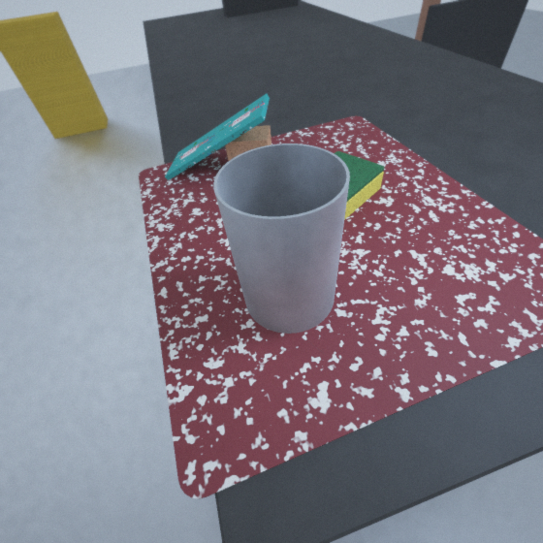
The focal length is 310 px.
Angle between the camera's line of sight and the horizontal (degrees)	48
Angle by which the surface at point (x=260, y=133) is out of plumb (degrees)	90
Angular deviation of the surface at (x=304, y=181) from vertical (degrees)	1
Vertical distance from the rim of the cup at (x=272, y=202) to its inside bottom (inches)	5
